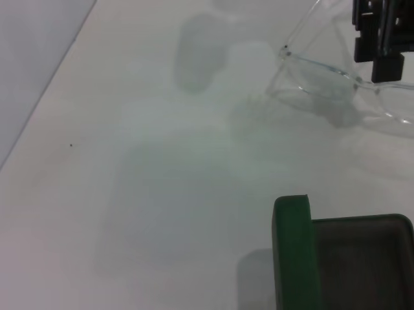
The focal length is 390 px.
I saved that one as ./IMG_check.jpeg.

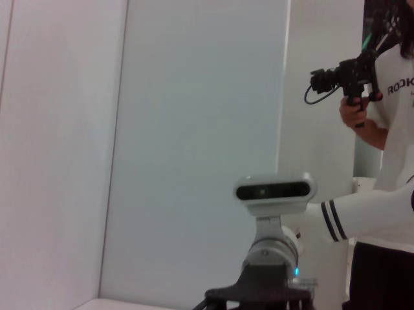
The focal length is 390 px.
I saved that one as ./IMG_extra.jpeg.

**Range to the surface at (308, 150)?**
~72.1in.

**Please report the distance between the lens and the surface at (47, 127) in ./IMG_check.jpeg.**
~15.0in.

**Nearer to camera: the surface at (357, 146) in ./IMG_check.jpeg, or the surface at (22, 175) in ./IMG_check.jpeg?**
The surface at (357, 146) in ./IMG_check.jpeg.

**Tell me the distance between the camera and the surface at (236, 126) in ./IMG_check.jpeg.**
~12.7in.

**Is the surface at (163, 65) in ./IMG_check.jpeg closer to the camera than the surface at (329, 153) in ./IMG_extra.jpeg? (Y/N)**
Y.

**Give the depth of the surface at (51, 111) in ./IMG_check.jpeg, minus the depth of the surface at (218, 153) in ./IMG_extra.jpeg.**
-19.7in.

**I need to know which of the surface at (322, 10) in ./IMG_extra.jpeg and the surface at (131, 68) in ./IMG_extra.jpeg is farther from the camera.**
The surface at (322, 10) in ./IMG_extra.jpeg.

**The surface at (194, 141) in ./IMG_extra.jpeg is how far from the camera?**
~35.5in.

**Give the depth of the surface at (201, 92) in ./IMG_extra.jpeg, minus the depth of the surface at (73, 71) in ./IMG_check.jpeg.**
19.5in.

